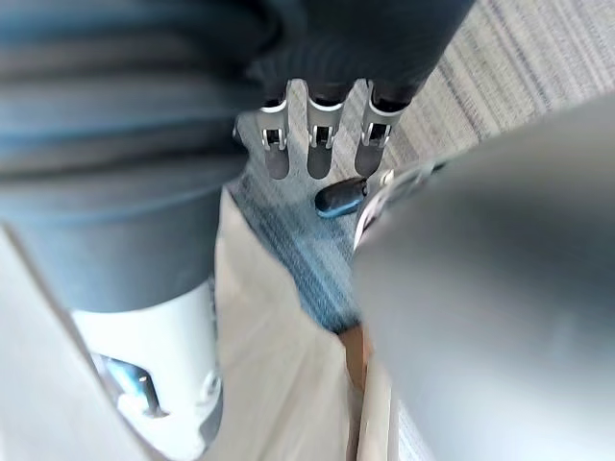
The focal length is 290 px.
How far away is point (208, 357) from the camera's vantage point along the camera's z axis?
81 millimetres

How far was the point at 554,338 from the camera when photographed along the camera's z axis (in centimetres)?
6.7

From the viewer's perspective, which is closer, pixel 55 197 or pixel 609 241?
pixel 55 197

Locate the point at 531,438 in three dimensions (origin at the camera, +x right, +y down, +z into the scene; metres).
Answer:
(0.054, 0.046, 0.066)

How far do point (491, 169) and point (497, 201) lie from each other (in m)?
0.013

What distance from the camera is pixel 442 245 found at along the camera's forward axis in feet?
0.316

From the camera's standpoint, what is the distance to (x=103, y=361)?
7.0 cm

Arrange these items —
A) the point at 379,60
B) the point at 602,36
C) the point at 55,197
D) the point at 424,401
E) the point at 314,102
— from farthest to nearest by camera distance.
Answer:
the point at 602,36
the point at 314,102
the point at 424,401
the point at 379,60
the point at 55,197

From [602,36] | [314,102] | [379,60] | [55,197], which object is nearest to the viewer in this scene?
[55,197]

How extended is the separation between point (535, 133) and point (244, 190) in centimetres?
57.1

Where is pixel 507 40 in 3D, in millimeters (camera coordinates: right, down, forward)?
(372, -360, 512)

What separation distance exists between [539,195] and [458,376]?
0.056 metres

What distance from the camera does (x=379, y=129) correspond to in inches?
5.46

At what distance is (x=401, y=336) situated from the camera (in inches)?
4.00

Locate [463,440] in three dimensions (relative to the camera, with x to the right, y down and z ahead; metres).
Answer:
(0.045, 0.055, 0.080)

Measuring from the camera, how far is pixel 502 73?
1.717 feet

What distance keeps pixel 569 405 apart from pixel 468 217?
2.13 inches

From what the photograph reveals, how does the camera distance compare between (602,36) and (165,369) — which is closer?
(165,369)

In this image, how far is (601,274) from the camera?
65mm

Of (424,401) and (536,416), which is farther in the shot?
(424,401)

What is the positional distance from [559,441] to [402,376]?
0.141 ft

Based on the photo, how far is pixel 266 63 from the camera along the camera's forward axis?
56 mm

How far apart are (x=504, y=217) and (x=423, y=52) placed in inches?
2.06
